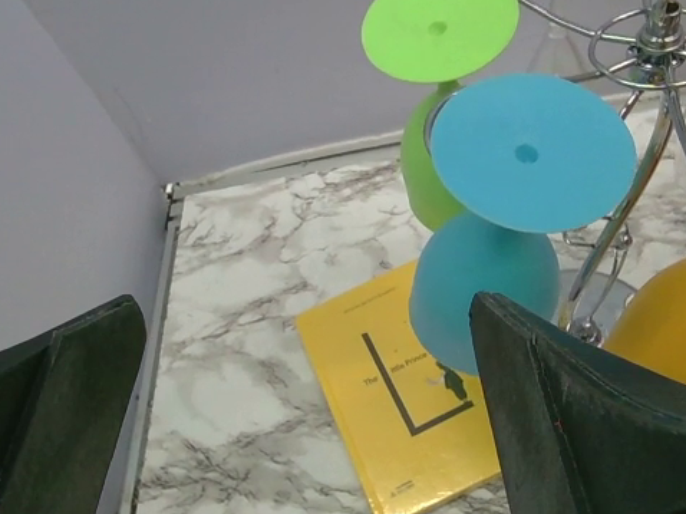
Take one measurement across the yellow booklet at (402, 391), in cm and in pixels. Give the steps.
Actual span ≈ 21.3 cm
Endpoints: (360, 287), (447, 499)
Span in pixels = √((447 - 360)² + (499 - 287)²) = 229 px
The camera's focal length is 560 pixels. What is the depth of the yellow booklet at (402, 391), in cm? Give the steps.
Depth = focal length × actual span / span in pixels = 560 × 21.3 / 229 = 52.1 cm
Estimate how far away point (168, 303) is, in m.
0.641
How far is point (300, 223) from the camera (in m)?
0.666
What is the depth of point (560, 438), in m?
0.094
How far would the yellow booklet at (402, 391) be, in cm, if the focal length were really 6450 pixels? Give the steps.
Depth = focal length × actual span / span in pixels = 6450 × 21.3 / 229 = 599.9 cm
